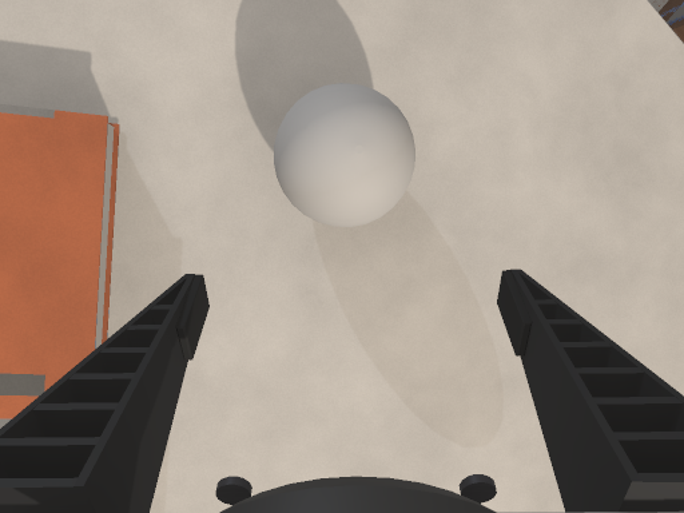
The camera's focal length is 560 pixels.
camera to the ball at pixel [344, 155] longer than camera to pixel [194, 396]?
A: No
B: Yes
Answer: A
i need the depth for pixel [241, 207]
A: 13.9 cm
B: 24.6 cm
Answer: B
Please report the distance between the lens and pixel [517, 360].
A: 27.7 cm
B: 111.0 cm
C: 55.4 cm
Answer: A
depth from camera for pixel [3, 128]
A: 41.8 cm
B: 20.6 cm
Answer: B
